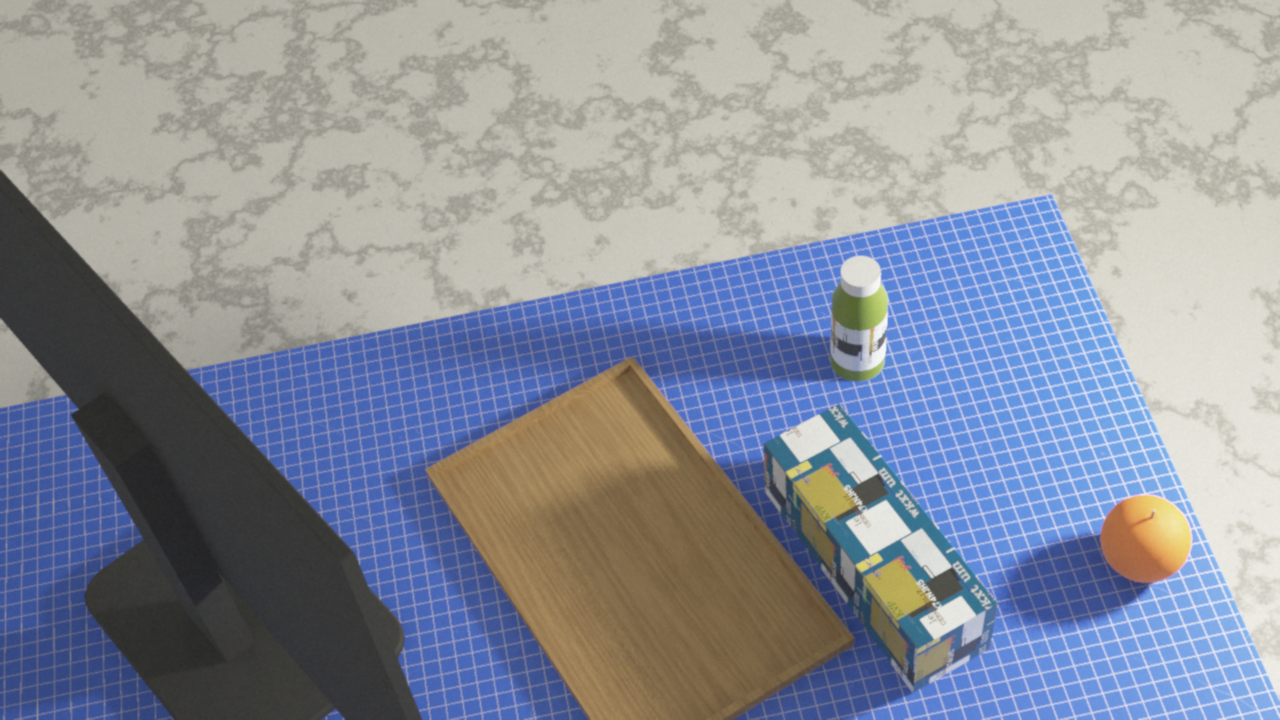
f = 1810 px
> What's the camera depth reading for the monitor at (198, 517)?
Its depth is about 1.17 meters.
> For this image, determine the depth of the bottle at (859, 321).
Its depth is about 1.40 meters.
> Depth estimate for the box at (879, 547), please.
About 1.29 meters from the camera.
